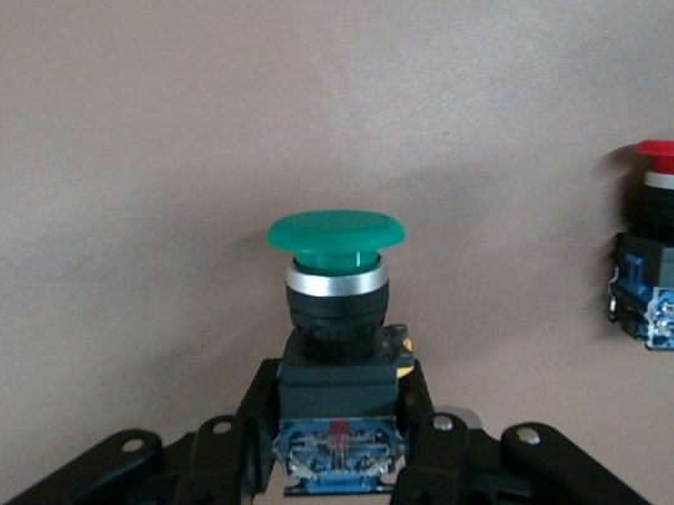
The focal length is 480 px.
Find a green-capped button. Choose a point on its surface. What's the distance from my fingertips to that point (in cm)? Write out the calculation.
Where the fingertips would meet: pixel (341, 384), depth: about 16.4 cm
Green-capped button: pixel (333, 241), depth: about 12.1 cm
Forward = object depth - fingertip depth = 12.1 - 16.4 = -4.3 cm
Right of the fingertips: about 0.1 cm
Down from the fingertips: about -5.2 cm
Distance = sqrt(forward^2 + right^2 + down^2) = sqrt((-4.3)^2 + 0.1^2 + (-5.2)^2) = 6.7 cm
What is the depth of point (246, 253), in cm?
19.0
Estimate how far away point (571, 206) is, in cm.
19.2
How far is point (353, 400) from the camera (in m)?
0.127
